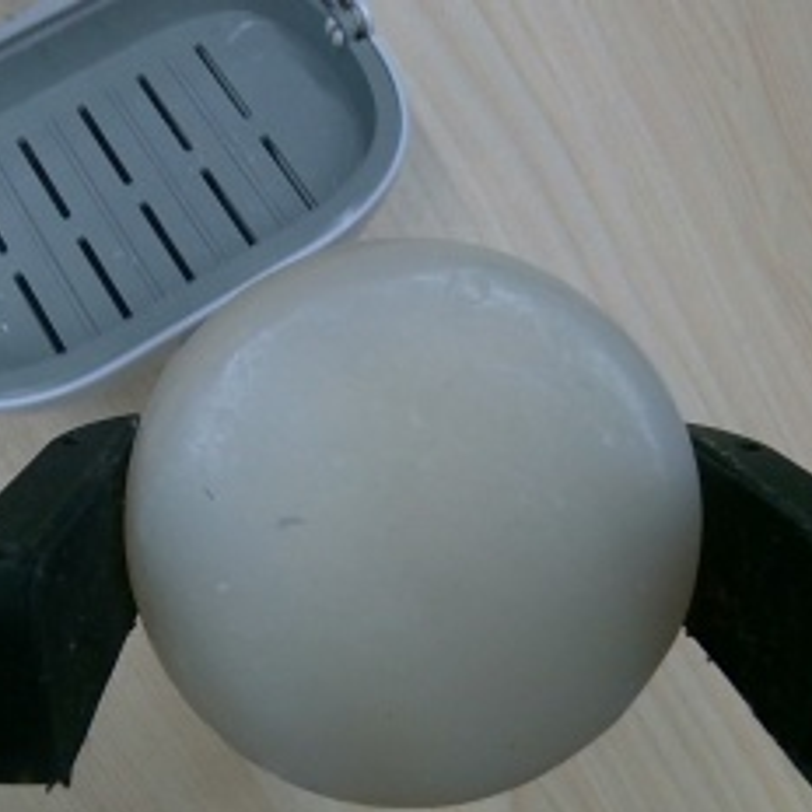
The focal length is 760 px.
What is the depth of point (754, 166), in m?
0.24
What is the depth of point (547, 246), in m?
0.23
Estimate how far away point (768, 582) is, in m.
0.08
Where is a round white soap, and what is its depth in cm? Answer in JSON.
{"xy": [411, 491], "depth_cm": 7.7}
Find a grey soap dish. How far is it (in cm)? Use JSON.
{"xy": [68, 162], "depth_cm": 17.2}
